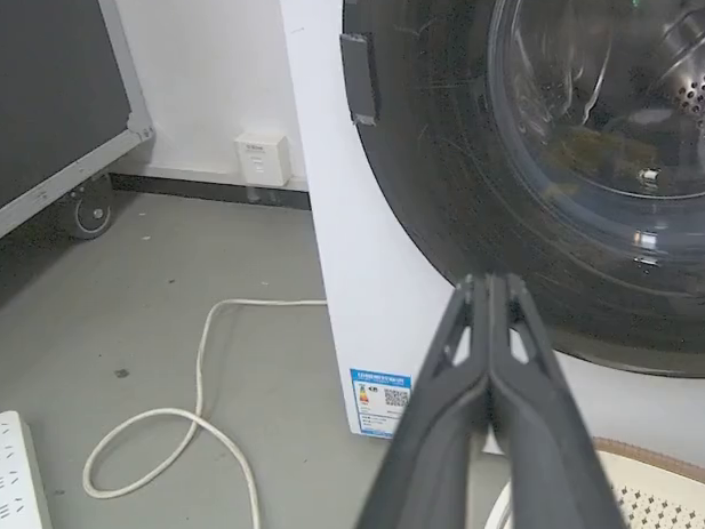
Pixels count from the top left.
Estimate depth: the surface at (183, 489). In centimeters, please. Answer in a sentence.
Relative to the camera, the surface at (183, 489) sits at a depth of 72.1 cm.
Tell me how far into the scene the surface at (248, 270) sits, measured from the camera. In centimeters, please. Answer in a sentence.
The surface at (248, 270) appears at a camera distance of 109.2 cm.
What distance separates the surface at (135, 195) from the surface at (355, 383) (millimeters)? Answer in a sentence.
distance from the surface at (135, 195) to the surface at (355, 383) is roughly 949 mm
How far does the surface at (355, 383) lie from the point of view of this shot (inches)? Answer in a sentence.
Relative to the camera, the surface at (355, 383) sits at a depth of 25.3 in.
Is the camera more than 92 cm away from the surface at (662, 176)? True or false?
false
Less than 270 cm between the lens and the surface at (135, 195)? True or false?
true
